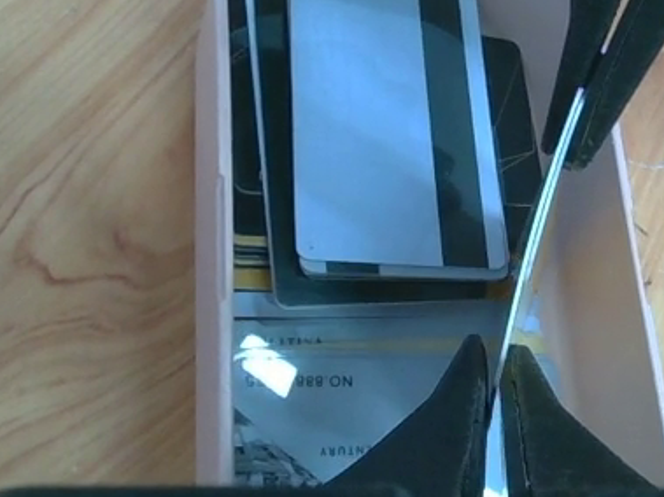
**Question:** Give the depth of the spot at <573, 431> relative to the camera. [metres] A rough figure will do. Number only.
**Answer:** 0.09

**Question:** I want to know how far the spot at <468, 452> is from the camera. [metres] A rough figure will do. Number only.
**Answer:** 0.09

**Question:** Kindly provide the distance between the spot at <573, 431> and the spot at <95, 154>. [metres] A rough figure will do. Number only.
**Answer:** 0.14

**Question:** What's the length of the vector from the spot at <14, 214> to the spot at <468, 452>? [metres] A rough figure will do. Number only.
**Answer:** 0.13

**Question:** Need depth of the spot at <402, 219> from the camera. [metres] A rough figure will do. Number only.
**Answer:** 0.19

